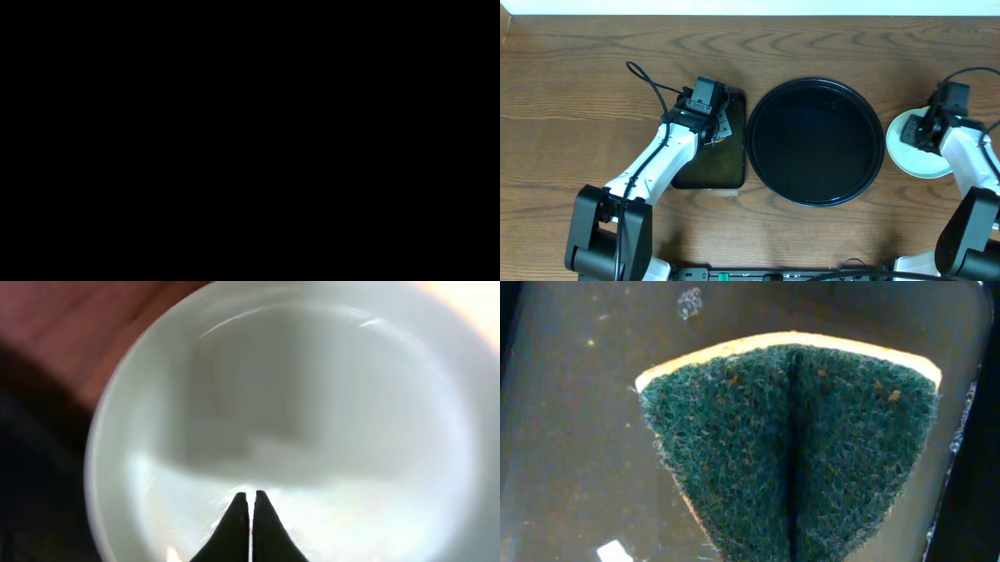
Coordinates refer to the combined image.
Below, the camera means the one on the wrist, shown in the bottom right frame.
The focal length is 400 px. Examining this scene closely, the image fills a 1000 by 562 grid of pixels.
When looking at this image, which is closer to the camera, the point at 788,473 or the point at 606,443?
the point at 788,473

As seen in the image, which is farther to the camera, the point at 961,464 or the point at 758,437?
the point at 961,464

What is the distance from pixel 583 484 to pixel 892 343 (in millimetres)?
131

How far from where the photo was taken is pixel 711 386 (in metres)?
0.071

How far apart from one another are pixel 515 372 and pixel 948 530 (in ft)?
0.576

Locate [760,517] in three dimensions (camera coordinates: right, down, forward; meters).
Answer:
(0.002, 0.017, 0.071)

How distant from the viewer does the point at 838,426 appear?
0.230 feet

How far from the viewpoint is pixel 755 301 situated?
0.497ft

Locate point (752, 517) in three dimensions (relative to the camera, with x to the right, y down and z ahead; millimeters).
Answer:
(0, 17, 71)

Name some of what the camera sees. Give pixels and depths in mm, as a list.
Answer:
- green sponge (788, 446): 74 mm

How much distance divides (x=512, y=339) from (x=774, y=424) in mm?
117

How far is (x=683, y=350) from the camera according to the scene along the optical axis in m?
0.152

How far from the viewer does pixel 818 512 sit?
71mm

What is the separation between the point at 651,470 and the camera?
0.510ft

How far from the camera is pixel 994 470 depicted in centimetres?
14.0

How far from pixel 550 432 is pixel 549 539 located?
0.132 feet

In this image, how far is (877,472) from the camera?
0.225 feet
